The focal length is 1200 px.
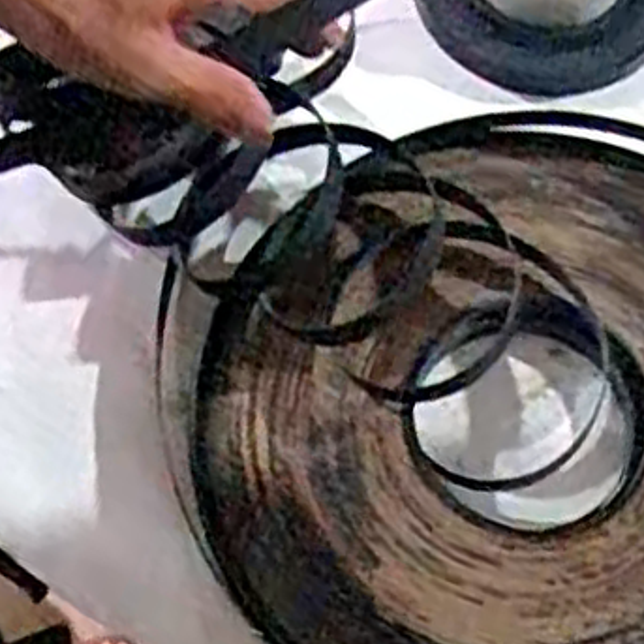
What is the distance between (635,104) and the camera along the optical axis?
0.63m

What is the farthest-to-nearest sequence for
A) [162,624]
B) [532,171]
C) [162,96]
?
[532,171], [162,624], [162,96]

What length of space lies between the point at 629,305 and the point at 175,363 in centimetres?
21.8

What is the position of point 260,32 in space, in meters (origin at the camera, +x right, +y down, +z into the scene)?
(-0.024, -0.116, 0.494)

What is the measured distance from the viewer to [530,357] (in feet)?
1.87

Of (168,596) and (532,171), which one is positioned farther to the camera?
(532,171)

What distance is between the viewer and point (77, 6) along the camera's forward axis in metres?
0.46

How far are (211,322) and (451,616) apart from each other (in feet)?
0.58

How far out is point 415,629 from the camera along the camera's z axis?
50.9 cm

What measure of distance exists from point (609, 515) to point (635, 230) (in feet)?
0.47

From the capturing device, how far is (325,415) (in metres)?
0.54

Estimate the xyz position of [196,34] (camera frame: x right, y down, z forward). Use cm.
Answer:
(-4.8, -11.2, 48.2)

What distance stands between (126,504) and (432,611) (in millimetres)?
148

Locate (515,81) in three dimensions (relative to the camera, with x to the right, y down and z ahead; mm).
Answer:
(101, -124, 626)

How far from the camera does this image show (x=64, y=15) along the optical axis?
459mm

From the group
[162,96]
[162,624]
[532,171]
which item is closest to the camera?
[162,96]

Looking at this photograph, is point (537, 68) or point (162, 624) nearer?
point (162, 624)

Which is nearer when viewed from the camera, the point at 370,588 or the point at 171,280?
the point at 370,588

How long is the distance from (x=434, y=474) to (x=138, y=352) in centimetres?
15.3

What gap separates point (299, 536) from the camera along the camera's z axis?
531 mm

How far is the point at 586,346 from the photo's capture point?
559 mm

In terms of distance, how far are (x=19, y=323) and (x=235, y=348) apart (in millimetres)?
109

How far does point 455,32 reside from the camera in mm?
630
